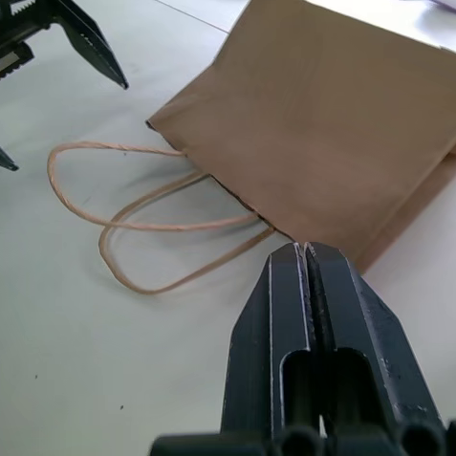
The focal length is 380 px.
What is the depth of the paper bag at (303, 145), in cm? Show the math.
Actual size ~ 14.2 cm
Edge pixels: (250, 208), (397, 35)
Size in pixels = sqrt((397 - 250)**2 + (208 - 35)**2) = 227 px
Distance from the camera = focal length * actual size / size in pixels = 380 * 14.2 / 227 = 23.8 cm
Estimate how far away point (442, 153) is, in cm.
21.2
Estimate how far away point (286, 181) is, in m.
0.24
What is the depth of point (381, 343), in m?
0.06
